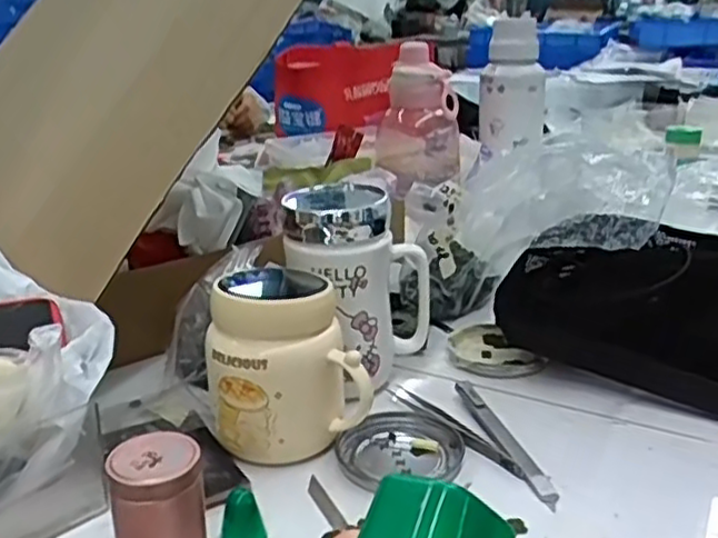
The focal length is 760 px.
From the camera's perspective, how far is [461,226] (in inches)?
29.25

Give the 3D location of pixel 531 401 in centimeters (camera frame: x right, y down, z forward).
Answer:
(12.3, 9.5, 54.2)

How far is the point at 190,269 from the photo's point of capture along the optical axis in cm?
62.0

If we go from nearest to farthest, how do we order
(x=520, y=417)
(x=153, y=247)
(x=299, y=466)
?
(x=299, y=466)
(x=520, y=417)
(x=153, y=247)

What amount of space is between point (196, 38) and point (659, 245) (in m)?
0.369

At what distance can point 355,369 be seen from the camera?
1.488ft

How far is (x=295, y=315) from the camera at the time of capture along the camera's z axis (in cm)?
44.3

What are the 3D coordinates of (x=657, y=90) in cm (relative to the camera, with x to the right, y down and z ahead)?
(77.8, -46.5, 197.9)

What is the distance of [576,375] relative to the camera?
562 mm

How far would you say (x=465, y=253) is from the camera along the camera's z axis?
0.764 meters

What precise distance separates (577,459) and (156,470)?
259 millimetres

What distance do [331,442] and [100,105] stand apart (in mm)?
322

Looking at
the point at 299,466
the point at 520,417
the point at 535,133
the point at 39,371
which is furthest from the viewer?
the point at 535,133

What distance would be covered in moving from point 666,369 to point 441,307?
0.199 metres

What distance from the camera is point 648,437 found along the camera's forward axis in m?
0.502

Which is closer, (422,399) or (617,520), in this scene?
(617,520)

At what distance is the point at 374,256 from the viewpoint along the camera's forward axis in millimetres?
522

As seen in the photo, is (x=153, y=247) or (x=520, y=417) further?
(x=153, y=247)

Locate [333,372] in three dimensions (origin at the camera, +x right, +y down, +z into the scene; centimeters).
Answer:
(-1.6, 6.5, 47.4)

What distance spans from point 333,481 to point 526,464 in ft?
0.387

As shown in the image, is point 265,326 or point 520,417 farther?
point 520,417

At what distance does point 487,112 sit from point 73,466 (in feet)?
3.054

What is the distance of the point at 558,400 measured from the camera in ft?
1.791
